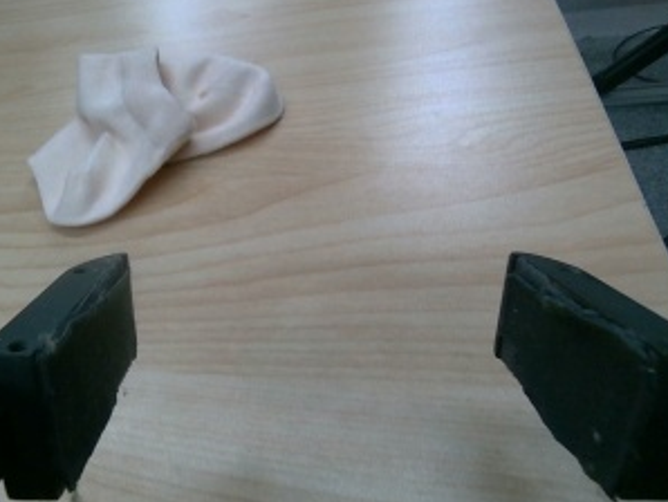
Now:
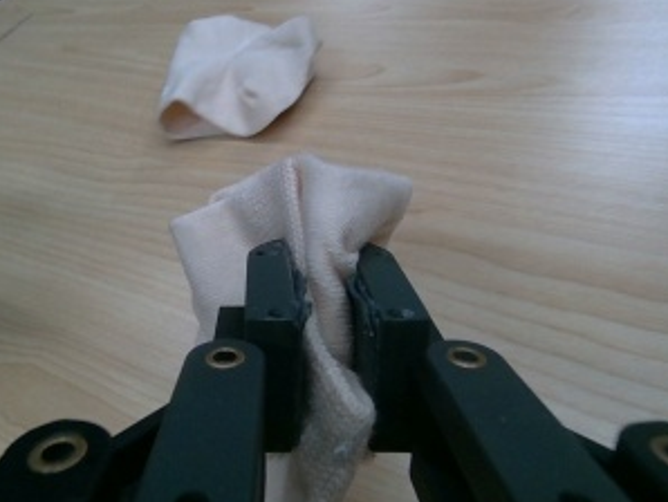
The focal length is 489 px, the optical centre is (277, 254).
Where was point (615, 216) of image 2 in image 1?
[0, 166]
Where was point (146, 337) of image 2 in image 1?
out of view
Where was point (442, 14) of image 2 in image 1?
out of view
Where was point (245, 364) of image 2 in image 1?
on the gripper
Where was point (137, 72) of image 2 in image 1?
out of view
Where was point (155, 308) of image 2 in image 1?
out of view
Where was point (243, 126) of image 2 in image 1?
out of view
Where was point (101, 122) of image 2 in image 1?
out of view
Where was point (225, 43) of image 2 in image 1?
out of view
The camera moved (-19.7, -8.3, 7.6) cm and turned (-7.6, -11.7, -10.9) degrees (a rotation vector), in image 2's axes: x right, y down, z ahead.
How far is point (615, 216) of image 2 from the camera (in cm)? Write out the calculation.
Same point in image 1: (0, 166)
Lens distortion: small
Corrected for the turn = (0, 166) rotated by (7.6, 11.7, 10.9) degrees = (137, 68)
Disparity in x = 137 − 615 = -478 px
Pixels from centre = 137 − 277 = -140 px
Depth = (focal length × move right − pixels from centre × move ahead) / disparity = (489 × (-19.7) − (-140) × 7.6) / (-478) = (-9633.3 − (-1064)) / (-478) = -8569.3 / (-478) = 17.9 cm
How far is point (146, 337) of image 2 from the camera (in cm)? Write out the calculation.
Same point in image 1: out of view, so can't triangulate
Depth by eye ≈ 19.5 cm
